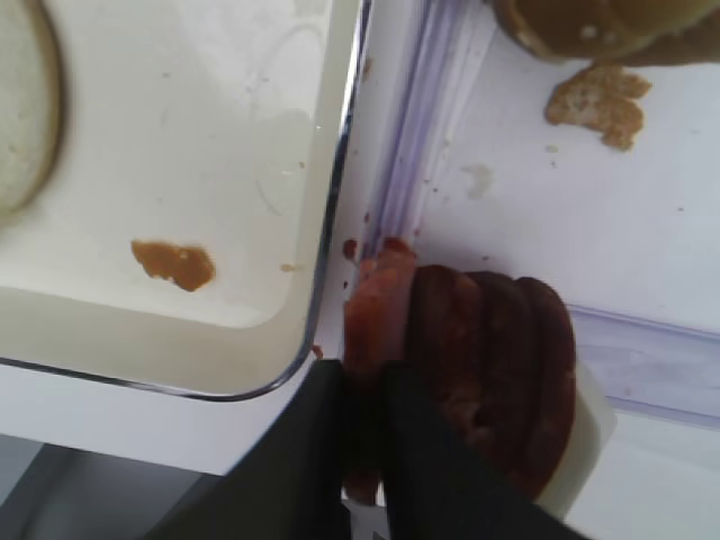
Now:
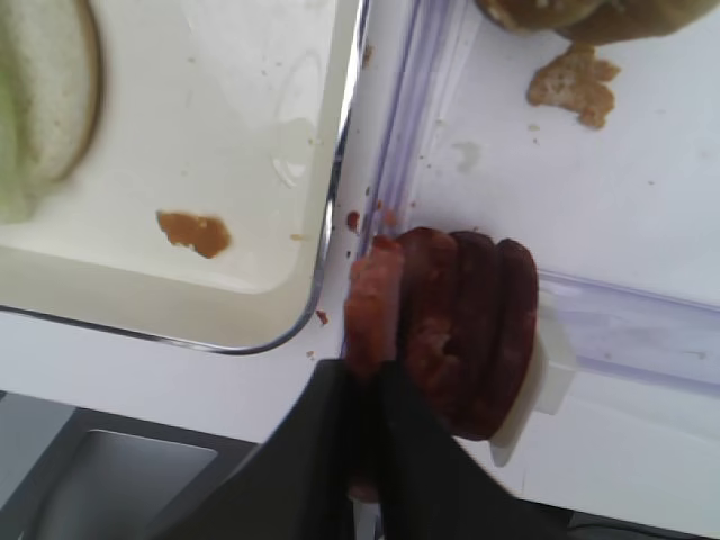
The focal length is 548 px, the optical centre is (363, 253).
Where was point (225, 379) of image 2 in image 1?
[212, 417]
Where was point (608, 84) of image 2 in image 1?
[636, 102]
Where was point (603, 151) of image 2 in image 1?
[629, 174]
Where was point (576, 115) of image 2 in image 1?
[600, 135]
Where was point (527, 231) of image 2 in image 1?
[546, 261]
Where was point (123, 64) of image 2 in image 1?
[87, 80]
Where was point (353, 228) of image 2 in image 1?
[350, 257]
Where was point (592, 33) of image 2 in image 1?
[634, 55]
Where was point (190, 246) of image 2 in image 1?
[170, 279]
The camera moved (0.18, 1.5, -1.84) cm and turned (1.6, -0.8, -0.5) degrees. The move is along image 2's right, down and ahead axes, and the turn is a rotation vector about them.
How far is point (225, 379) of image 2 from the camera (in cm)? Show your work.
In image 1: (212, 417)
Lens distortion: small
With the camera's turn undone = (212, 417) rotated by (-1.6, 0.8, 0.5) degrees = (217, 432)
Disparity in y = 432 - 379 = 53 px
Pixels from centre = 432 - 253 = 179 px
Depth = (focal length × move down - pixels from centre × move ahead) / disparity = (548 × 1.5 - 179 × (-1.84)) / 53 = (822 - (-329.36)) / 53 = 1151.36 / 53 = 21.7 cm
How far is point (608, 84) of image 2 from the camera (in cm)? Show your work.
In image 1: (636, 102)
Lens distortion: small
With the camera's turn undone = (636, 102) rotated by (-1.6, 0.8, 0.5) degrees = (645, 120)
Disparity in x = 645 - 608 = 37 px
Pixels from centre = 645 - 363 = 282 px
Depth = (focal length × move right - pixels from centre × move ahead) / disparity = (548 × 0.18 - 282 × (-1.84)) / 37 = (98.64 - (-518.88)) / 37 = 617.52 / 37 = 16.7 cm
